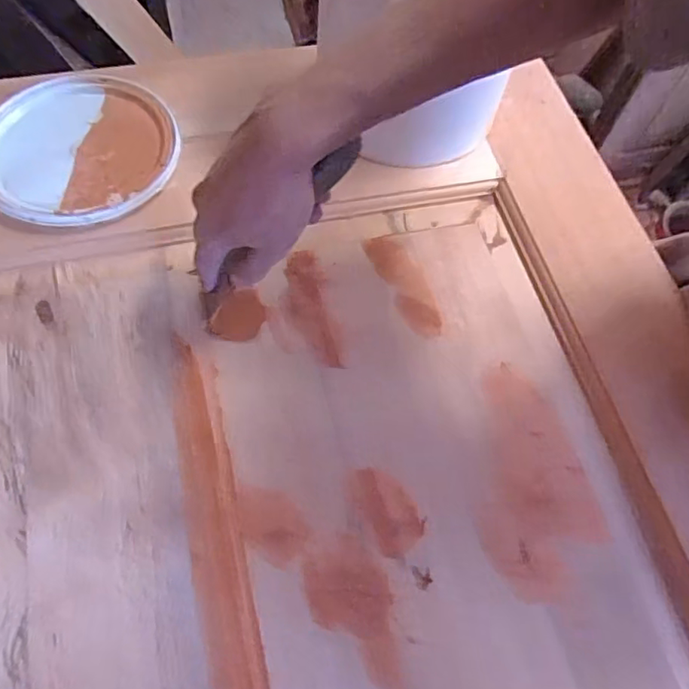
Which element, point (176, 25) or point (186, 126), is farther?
point (176, 25)

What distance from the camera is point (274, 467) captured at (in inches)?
15.32

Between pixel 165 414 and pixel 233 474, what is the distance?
0.219 feet

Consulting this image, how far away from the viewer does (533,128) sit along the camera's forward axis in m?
0.560

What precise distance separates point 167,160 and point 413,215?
223mm

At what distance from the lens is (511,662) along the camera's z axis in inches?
13.64

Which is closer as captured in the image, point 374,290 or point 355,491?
point 355,491

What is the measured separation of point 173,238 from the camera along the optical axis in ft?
1.577

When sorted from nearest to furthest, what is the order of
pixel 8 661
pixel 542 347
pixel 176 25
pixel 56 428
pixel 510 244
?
pixel 8 661 < pixel 56 428 < pixel 542 347 < pixel 510 244 < pixel 176 25

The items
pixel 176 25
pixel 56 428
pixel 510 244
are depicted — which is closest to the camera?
pixel 56 428

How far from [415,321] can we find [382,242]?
8.4 centimetres

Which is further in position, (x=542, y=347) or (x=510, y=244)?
(x=510, y=244)

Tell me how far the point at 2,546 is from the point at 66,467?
0.060 meters

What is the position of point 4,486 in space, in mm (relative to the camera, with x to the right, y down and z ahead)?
(-230, 97, 370)

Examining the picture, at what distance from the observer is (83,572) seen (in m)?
0.353

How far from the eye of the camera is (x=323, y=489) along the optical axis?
0.387 meters

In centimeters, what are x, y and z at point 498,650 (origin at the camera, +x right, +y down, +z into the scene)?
(9.4, 18.8, 34.9)

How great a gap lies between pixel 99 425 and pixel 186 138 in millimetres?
280

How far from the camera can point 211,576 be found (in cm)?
35.7

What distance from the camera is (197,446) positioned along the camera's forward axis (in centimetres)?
39.0

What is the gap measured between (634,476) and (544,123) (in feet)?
1.133

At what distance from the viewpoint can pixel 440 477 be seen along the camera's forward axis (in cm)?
39.6

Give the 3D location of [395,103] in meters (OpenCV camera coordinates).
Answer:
(0.027, -0.131, 0.314)
